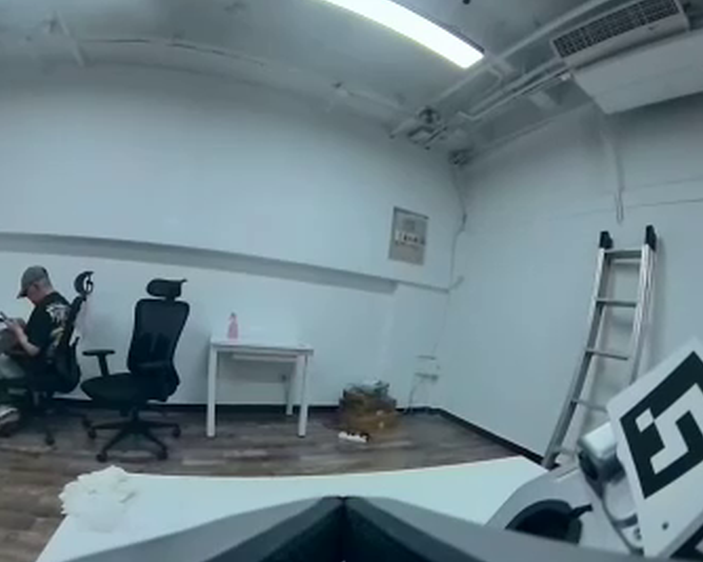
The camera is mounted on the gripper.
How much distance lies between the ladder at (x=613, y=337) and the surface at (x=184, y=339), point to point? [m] 3.05 meters
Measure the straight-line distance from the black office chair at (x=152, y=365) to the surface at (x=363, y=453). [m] 1.46 meters
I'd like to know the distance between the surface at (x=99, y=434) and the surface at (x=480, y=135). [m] 3.96 meters
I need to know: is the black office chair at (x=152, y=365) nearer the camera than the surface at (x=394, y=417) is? yes
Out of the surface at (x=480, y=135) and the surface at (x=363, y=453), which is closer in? the surface at (x=363, y=453)
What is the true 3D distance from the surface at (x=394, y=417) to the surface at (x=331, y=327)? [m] 1.00 meters
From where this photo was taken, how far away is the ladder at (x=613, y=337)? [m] 1.72 meters
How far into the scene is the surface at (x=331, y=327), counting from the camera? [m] 2.72 meters
